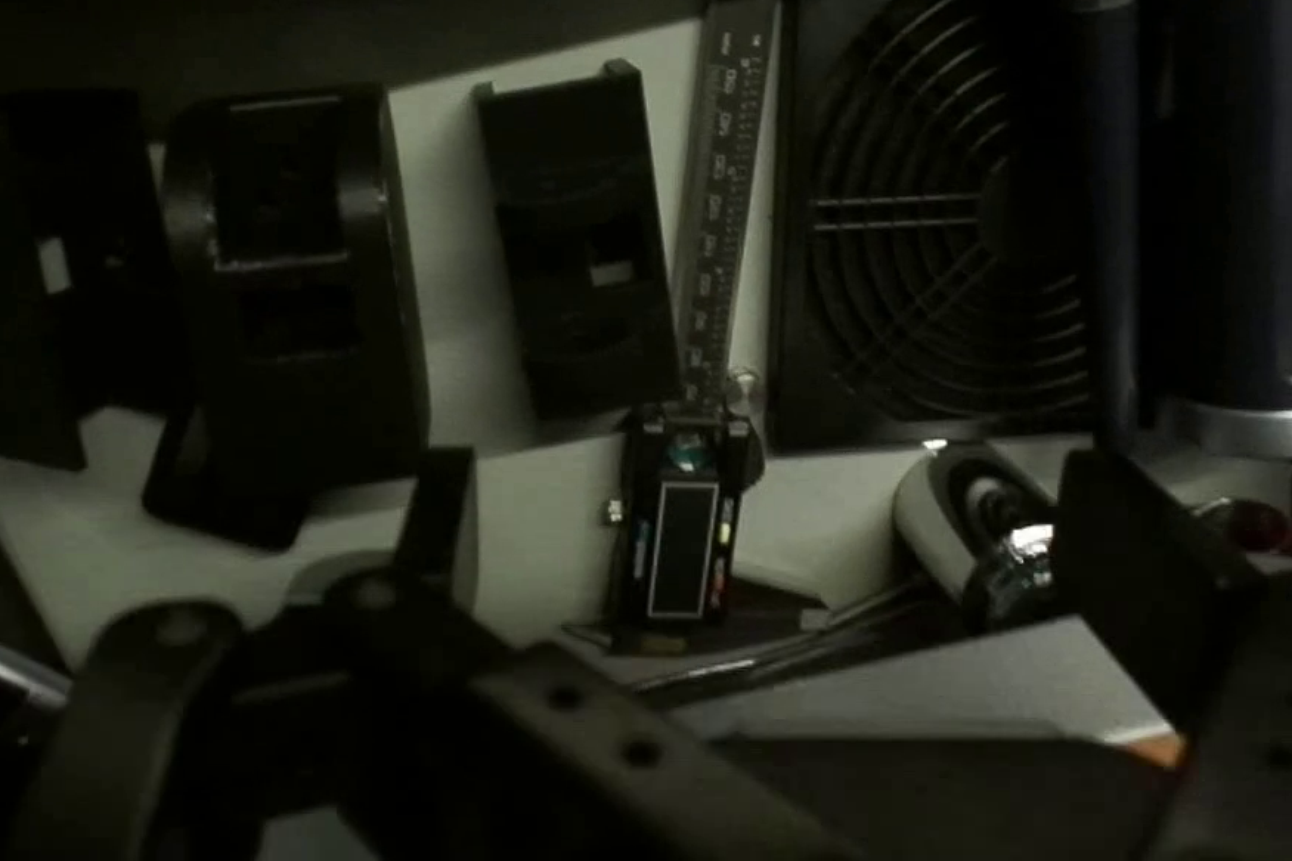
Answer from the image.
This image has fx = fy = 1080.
| the digital caliper located at (682, 550) camera distance | 0.286 m |
| greater camera distance (the fan grille located at (914, 228), the heat gun located at (1285, 182)) | the fan grille |
| estimated width of the slotted black block located at (583, 256) | 0.035 m |
| length estimate for the slotted black block located at (583, 256) | 0.074 m |
| depth of the slotted black block located at (583, 256) | 0.239 m |
